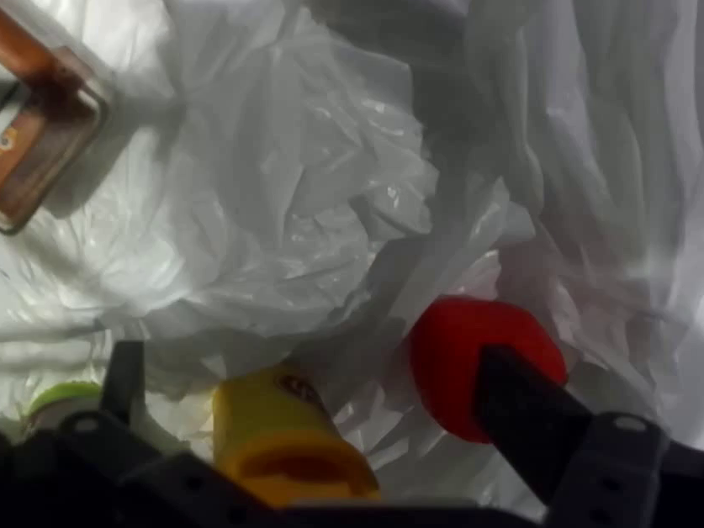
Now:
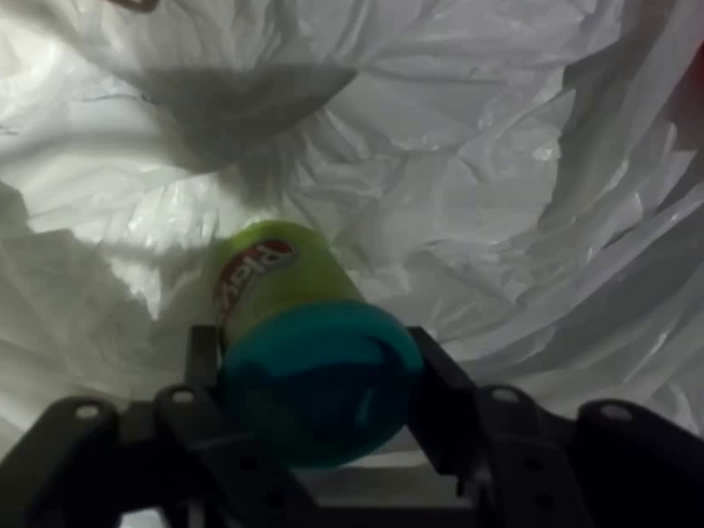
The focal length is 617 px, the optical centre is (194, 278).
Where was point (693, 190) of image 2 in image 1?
[398, 446]
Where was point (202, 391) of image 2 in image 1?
on the gripper
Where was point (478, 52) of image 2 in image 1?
[258, 312]
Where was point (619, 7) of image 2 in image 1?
[359, 308]
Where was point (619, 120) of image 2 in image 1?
[352, 383]
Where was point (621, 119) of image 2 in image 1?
[353, 383]
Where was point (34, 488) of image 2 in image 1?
on the gripper
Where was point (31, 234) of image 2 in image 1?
out of view
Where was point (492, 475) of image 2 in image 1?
on the gripper
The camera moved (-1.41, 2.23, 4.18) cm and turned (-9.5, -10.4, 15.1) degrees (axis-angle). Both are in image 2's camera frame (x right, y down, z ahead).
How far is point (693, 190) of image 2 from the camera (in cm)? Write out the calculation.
Match in image 1: (398, 446)
Lens distortion: small
Without the rotation = (398, 446) rotated by (9.5, 10.4, -15.1) degrees = (550, 273)
Shift in x = 550 - 693 = -143 px
Pixels from centre = 550 - 194 = 356 px
Depth = (focal length × move right - pixels from centre × move ahead) / shift = (617 × (-1.41) - 356 × 4.18) / (-143) = (-869.97 - 1488.08) / (-143) = -2358.05 / (-143) = 16.5 cm
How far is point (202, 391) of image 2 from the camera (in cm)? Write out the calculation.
Match in image 1: it moves with the camera, so can't triangulate
Depth ≈ 12.6 cm
